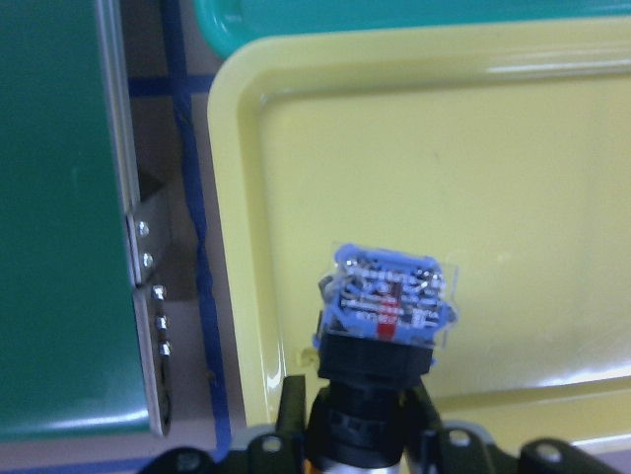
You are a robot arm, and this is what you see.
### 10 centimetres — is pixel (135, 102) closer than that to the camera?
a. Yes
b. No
b.

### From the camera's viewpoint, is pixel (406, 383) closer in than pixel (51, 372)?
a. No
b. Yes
b.

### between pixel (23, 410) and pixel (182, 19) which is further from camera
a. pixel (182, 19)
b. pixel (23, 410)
a.

